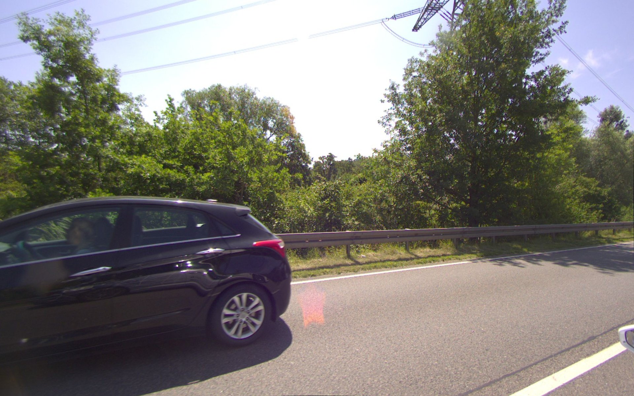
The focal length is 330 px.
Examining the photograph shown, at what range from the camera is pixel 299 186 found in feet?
40.3

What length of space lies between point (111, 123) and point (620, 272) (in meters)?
13.9

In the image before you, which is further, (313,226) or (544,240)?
(544,240)

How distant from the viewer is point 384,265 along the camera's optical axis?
722 centimetres

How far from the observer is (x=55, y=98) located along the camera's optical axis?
9229 millimetres

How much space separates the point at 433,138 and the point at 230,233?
41.6ft

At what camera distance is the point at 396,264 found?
7587 mm

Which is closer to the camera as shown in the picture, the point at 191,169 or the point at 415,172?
the point at 191,169

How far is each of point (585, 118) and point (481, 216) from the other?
3984cm

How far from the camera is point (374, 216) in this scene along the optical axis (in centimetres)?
1318

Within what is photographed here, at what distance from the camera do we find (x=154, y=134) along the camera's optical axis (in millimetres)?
11514

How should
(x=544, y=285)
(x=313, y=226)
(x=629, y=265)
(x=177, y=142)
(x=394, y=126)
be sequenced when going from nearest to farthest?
(x=313, y=226) → (x=544, y=285) → (x=629, y=265) → (x=177, y=142) → (x=394, y=126)

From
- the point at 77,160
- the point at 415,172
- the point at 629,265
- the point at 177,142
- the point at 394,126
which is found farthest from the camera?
the point at 394,126

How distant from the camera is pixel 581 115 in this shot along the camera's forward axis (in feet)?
137

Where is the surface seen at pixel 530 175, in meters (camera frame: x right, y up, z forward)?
(10.96, 1.25, 16.88)

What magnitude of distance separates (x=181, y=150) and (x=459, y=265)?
905 cm

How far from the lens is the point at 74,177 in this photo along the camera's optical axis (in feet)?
34.6

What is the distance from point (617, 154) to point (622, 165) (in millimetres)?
2281

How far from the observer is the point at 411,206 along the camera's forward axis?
16.7 m

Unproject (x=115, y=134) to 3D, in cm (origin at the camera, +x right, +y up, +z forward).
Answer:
(-699, 219, 1116)

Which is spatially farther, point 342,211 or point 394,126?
point 394,126

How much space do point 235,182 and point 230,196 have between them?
571 mm

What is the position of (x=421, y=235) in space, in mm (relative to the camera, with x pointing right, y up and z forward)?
(2768, -909, 8853)
